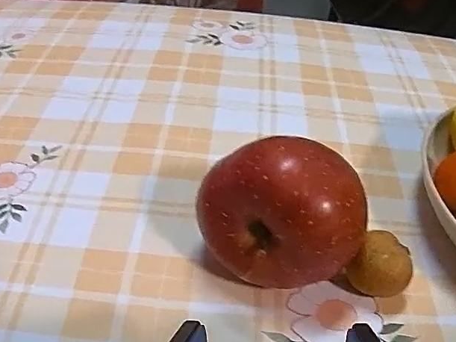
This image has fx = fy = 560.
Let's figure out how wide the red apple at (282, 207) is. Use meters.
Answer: 0.065 meters
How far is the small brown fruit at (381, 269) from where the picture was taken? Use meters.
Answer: 0.219 meters
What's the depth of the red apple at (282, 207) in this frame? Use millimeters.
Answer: 197 millimeters
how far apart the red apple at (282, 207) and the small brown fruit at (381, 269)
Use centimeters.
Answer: 5.2 centimeters
